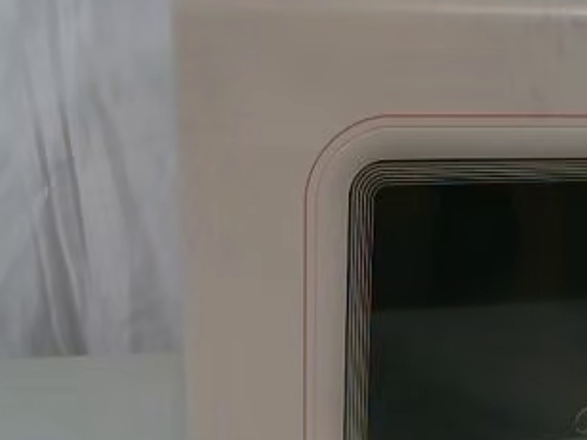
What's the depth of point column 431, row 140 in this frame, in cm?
23.9 cm
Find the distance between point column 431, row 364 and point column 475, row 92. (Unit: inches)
4.0 in
